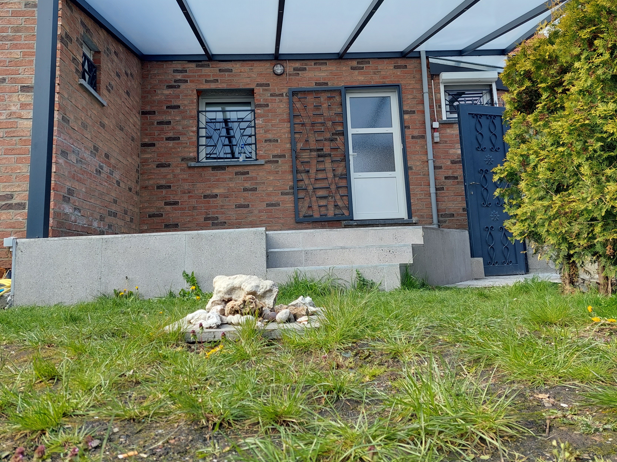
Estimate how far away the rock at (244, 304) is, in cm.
227.8
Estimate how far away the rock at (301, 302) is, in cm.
246.2
